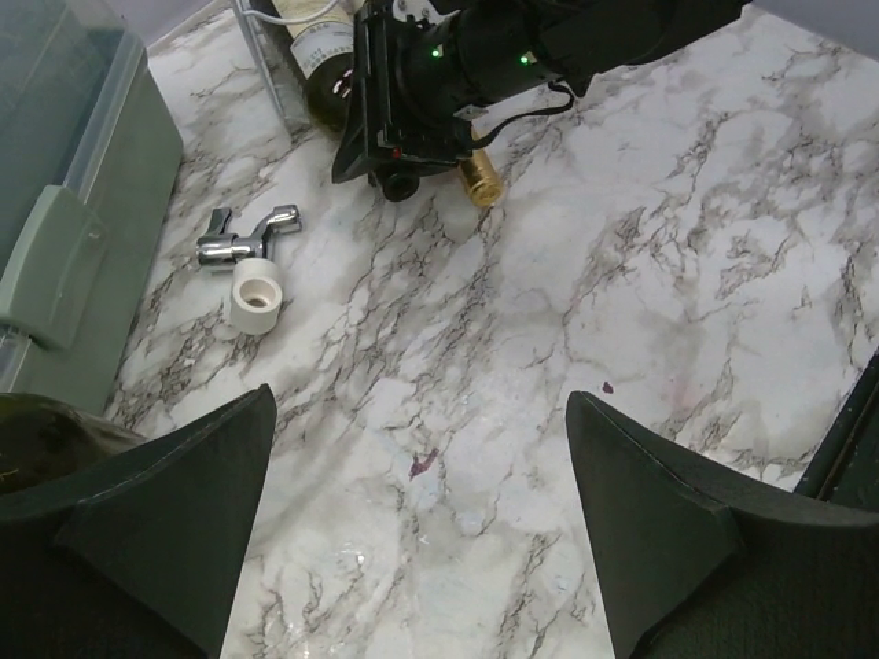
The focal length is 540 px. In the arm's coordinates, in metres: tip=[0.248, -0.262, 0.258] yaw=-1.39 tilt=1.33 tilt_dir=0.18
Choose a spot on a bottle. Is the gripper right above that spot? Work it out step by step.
Bottle: at (50, 440)
Going straight down, the gripper lands at: (446, 519)
Error right in the image ~ -0.144 m
Error up in the image ~ 0.006 m
Image right, in the arm's axes = (cos(yaw), sin(yaw)) = (cos(-1.39), sin(-1.39)) = (0.180, -0.984)
Image up, in the arm's axes = (-sin(yaw), cos(yaw)) = (0.984, 0.180)
Move = error right * image right + error up * image up = -0.144 * (0.180, -0.984) + 0.006 * (0.984, 0.180) = (-0.020, 0.143) m
Goal = tip + move = (0.248, -0.262) + (-0.020, 0.143) = (0.228, -0.119) m
Distance to move = sqrt((-0.020)**2 + 0.143**2) = 0.144 m
Lined up (within 0.02 m)? 0.144 >= 0.02, so no
